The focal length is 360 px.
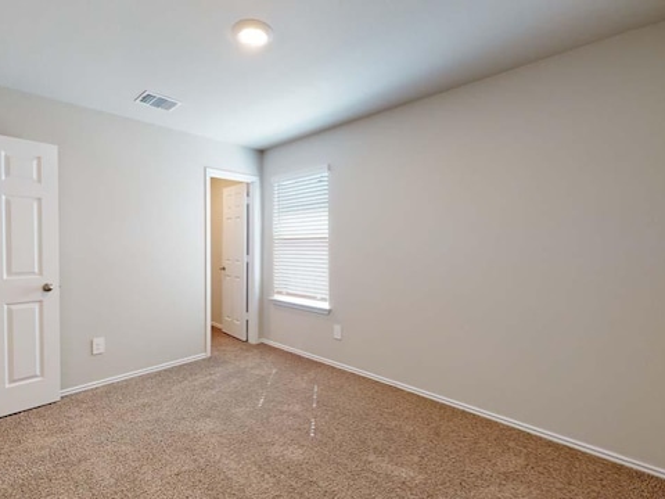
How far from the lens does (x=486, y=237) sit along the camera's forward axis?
2715mm

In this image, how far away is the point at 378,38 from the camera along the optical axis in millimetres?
2118

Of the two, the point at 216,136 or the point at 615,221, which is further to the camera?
the point at 216,136

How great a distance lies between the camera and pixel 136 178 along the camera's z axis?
3.22 meters

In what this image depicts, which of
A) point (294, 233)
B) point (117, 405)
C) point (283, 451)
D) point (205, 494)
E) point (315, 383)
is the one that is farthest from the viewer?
point (294, 233)

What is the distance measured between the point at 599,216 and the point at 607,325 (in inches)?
24.7

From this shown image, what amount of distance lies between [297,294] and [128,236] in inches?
73.3

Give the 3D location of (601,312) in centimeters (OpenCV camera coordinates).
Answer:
(155, 37, 230)

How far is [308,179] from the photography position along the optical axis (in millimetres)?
3901

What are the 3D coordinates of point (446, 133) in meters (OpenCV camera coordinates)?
(0.85, -0.88, 2.89)

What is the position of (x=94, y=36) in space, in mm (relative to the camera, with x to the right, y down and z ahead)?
(-1353, -1207, 1934)

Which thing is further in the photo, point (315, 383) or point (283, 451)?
point (315, 383)

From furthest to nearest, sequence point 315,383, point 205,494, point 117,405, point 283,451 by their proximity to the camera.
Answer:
point 315,383, point 117,405, point 283,451, point 205,494

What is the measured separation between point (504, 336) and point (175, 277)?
2945 millimetres

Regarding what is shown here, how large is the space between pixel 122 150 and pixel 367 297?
261 centimetres

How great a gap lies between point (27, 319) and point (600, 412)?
382cm

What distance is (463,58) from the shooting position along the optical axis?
241 cm

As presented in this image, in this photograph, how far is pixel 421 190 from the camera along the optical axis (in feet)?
10.0

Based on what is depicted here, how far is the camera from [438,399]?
2949mm

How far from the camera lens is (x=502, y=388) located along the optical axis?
8.73ft

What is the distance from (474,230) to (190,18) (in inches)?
89.0

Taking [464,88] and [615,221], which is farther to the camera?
[464,88]

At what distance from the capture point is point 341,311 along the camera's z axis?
3.62 meters
